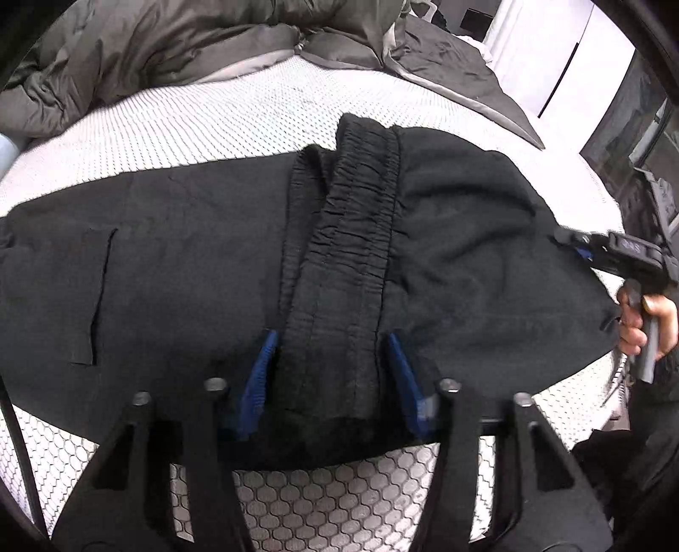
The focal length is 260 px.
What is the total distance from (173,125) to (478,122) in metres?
0.652

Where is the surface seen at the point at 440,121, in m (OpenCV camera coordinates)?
(0.210, -0.299, 0.421)

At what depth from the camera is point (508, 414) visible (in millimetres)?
62

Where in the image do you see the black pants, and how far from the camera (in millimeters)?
(178, 263), 149 millimeters

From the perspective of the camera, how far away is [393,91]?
18.26 inches

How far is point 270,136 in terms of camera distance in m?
0.280

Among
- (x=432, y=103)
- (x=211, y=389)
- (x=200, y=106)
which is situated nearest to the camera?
(x=211, y=389)

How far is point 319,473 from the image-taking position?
106mm

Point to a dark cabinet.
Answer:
(637,115)

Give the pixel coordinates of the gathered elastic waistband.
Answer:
(352,238)

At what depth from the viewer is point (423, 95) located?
49.5cm

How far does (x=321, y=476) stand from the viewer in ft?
0.346

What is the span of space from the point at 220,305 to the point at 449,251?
15.0 centimetres

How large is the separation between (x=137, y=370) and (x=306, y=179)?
0.567 feet

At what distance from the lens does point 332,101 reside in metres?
0.373

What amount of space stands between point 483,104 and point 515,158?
219 mm

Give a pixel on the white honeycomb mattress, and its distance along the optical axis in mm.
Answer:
(212, 115), 298 mm

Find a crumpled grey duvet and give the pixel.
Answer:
[178, 47]

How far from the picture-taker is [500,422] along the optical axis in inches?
2.38

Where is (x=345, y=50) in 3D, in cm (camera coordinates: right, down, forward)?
(2.9, -55.2, 47.2)

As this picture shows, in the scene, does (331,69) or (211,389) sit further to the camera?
(331,69)

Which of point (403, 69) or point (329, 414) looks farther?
point (403, 69)
